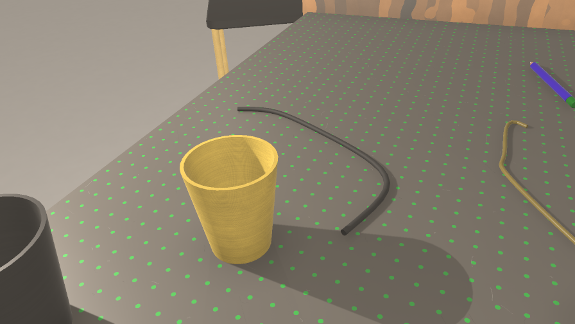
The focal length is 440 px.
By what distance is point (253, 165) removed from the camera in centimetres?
37.8

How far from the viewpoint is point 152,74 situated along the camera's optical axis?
2414mm

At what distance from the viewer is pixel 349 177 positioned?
0.462 metres

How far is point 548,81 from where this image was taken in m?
0.611

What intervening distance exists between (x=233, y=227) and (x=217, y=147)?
7.4cm

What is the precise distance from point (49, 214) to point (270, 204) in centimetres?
24.2

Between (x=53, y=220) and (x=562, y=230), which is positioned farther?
(x=53, y=220)

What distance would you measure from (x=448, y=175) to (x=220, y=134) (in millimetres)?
275

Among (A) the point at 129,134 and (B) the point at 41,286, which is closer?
(B) the point at 41,286

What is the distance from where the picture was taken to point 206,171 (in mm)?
372

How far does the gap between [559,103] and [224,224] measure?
484 millimetres

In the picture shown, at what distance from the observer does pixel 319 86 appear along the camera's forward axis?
0.652m

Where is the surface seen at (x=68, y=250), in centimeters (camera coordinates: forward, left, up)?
(39.2, 19.7, -7.9)

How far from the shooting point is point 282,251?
1.241 feet

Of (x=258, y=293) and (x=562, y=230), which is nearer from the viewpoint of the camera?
(x=258, y=293)

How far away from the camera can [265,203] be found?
337 mm

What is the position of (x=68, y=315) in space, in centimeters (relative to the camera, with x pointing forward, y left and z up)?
(32.1, 16.1, -11.3)
